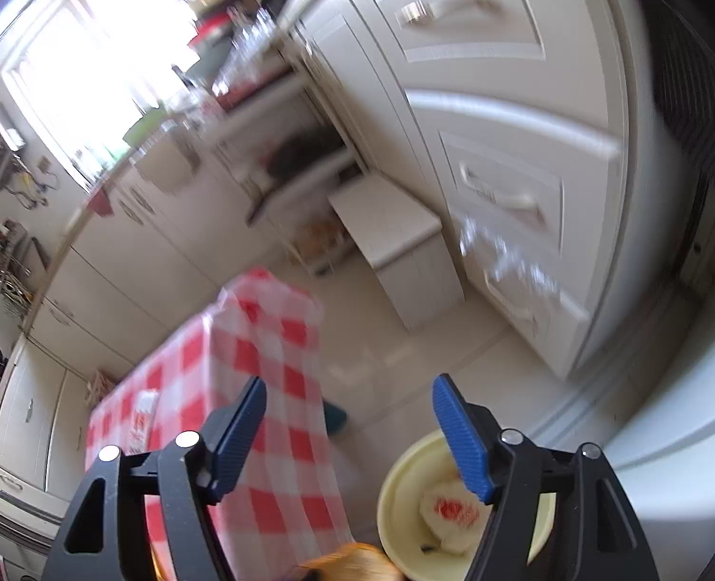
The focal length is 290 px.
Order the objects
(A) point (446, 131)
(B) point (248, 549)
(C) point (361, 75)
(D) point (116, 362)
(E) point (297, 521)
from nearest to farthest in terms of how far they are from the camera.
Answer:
(B) point (248, 549)
(E) point (297, 521)
(A) point (446, 131)
(C) point (361, 75)
(D) point (116, 362)

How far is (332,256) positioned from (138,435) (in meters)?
0.796

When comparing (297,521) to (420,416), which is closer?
(297,521)

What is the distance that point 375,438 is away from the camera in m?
0.602

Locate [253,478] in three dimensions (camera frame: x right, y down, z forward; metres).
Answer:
(-0.118, 0.213, 0.269)

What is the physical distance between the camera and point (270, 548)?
0.660ft

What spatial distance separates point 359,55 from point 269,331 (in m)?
0.514

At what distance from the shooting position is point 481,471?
6.3 centimetres

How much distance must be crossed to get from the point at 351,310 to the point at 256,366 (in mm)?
486

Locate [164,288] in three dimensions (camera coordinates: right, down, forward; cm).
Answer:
(-84.0, -1.9, 108.1)

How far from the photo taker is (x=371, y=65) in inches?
14.96

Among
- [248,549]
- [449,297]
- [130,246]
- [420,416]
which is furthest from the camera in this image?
[130,246]

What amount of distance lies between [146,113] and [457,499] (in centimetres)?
138.8

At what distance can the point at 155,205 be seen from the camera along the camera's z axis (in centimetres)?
87.0

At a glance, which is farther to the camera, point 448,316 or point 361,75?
point 448,316

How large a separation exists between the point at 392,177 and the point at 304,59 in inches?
16.48

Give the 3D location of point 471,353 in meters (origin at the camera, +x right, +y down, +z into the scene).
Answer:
(0.265, 0.142, 0.631)

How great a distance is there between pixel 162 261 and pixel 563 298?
1.283 meters

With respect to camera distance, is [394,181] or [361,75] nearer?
[361,75]

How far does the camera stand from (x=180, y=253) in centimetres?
102.5

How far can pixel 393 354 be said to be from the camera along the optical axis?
0.723 m

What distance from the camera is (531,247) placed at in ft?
1.081

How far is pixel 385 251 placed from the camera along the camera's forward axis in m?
0.580
